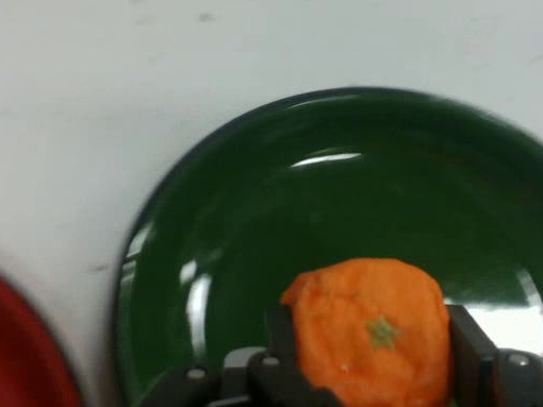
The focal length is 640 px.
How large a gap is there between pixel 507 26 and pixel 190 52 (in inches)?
6.87

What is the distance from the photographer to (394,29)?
36.2 centimetres

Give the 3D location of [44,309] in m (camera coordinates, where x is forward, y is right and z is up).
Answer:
(0.297, -0.105, -0.050)

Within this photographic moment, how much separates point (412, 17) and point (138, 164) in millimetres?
172

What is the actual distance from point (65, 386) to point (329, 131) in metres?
0.166

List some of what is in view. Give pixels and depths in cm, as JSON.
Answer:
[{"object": "orange", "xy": [374, 331], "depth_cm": 16.4}, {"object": "green plate", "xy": [237, 243], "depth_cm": 30.1}]

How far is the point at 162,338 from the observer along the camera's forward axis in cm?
26.8

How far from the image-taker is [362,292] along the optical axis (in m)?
0.173

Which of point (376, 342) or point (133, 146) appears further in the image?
point (133, 146)

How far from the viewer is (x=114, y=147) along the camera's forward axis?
334 mm

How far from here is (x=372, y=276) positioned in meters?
0.177

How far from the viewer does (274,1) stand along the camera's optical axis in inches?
14.69

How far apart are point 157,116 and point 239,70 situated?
5.2cm

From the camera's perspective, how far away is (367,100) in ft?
1.007

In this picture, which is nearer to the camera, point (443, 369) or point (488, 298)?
point (443, 369)

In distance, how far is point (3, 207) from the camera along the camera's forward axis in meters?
0.321

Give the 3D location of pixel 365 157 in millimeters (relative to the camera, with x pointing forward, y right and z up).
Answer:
(319, 46, 23)

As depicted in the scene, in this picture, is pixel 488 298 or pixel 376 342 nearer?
pixel 376 342
